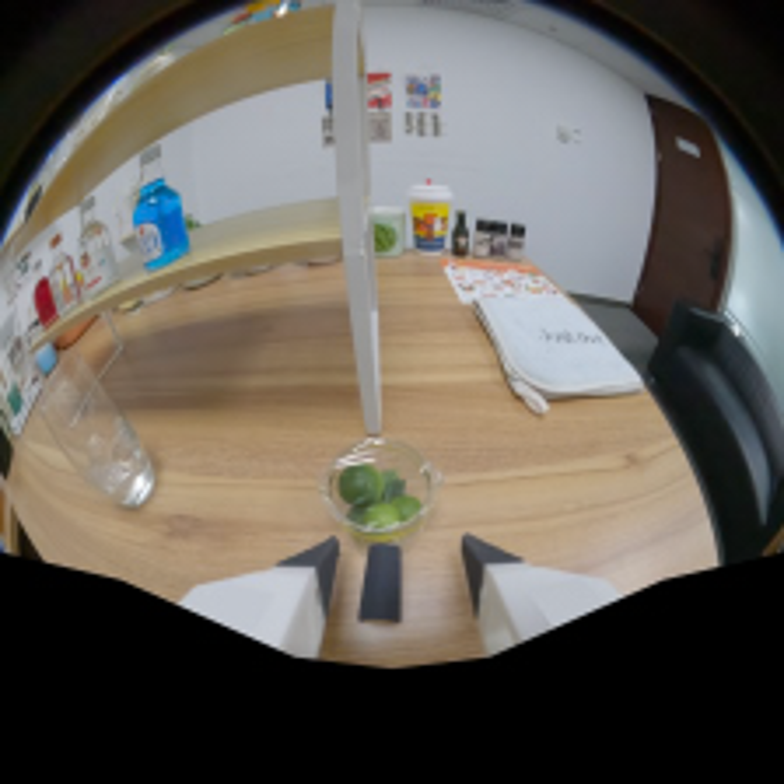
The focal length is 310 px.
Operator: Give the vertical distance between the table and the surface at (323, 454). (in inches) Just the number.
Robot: 0.0
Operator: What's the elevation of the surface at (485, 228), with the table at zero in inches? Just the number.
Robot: 2.7
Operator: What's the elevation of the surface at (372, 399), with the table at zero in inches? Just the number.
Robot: 1.7
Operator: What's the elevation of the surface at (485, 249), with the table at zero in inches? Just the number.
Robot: 0.9
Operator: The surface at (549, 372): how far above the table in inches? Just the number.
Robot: 0.8
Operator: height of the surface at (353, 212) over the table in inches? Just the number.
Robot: 6.8
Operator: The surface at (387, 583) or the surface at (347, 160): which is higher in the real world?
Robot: surface at (347, 160)
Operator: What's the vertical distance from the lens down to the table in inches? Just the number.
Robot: 7.8
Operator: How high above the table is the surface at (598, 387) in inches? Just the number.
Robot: 0.6
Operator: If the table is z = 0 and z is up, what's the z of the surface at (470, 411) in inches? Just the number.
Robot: 0.0
